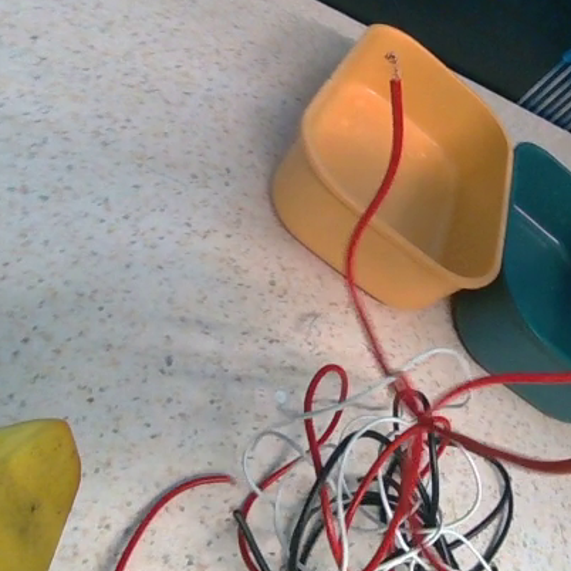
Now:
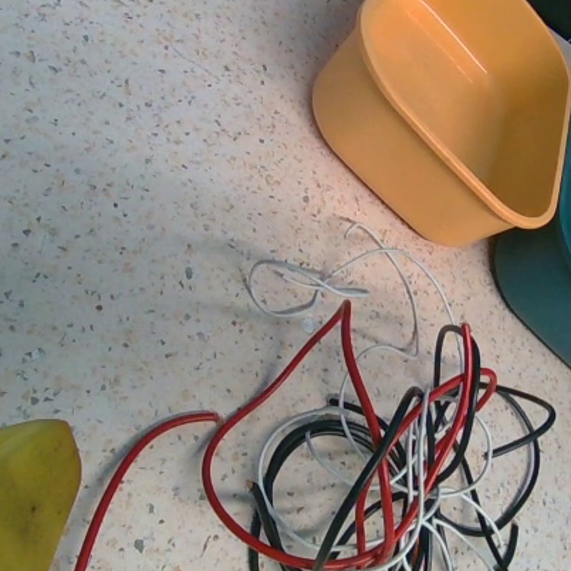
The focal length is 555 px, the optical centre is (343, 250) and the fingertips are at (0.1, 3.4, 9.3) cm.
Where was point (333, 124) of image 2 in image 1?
[291, 213]
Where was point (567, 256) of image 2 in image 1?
[515, 308]
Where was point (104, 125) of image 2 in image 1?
[88, 240]
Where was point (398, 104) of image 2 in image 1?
[340, 193]
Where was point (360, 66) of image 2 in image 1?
[305, 163]
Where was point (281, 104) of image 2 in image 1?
[245, 200]
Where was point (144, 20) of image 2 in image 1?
[119, 145]
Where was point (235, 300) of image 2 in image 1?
[211, 381]
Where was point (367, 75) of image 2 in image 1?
[312, 171]
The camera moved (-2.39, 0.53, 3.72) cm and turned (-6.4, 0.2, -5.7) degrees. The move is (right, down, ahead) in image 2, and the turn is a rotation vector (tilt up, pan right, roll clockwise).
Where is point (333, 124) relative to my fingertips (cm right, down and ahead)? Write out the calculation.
In image 1: (291, 213)
Lens distortion: small
Corrected for the turn = (291, 213) rotated by (6.4, -0.2, 5.7) degrees = (295, 145)
Parallax in x = 295 − 333 = -38 px
Pixels from centre = 295 − 343 = -48 px
Depth = (focal length × move right − pixels from centre × move ahead) ÷ parallax = (555 × (-2.39) − (-48) × 3.72) ÷ (-38) = (-1326.45 − (-178.56)) ÷ (-38) = -1147.89 ÷ (-38) = 30.2 cm
Right of the camera = (x − centre x) × depth ÷ focal length = (333 − 343) × 30.2 ÷ 555 = -0.5 cm
Down from the camera = (y − centre y) × depth ÷ focal length = (124 − 250) × 30.2 ÷ 555 = -6.9 cm
Offset = (right, down, depth) − fingertips = (-0.5, -6.9, 30.2) − (0.1, 3.4, 9.3) = (-0.6, -10.3, 20.9) cm
Would closing now pinch that exact spot? no
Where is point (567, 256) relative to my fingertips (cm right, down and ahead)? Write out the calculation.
In image 1: (515, 308)
Lens distortion: small
Corrected for the turn = (515, 308) rotated by (6.4, -0.2, 5.7) degrees = (508, 262)
Parallax in x = 508 − 567 = -59 px
Pixels from centre = 508 − 343 = 165 px
Depth = (focal length × move right − pixels from centre × move ahead) ÷ parallax = (555 × (-2.39) − 165 × 3.72) ÷ (-59) = (-1326.45 − 613.8) ÷ (-59) = -1940.25 ÷ (-59) = 32.9 cm
Right of the camera = (x − centre x) × depth ÷ focal length = (567 − 343) × 32.9 ÷ 555 = 13.3 cm
Down from the camera = (y − centre y) × depth ÷ focal length = (256 − 250) × 32.9 ÷ 555 = 0.4 cm
Offset = (right, down, depth) − fingertips = (13.3, 0.4, 32.9) − (0.1, 3.4, 9.3) = (13.2, -3.0, 23.6) cm
Would closing now pinch that exact spot? no
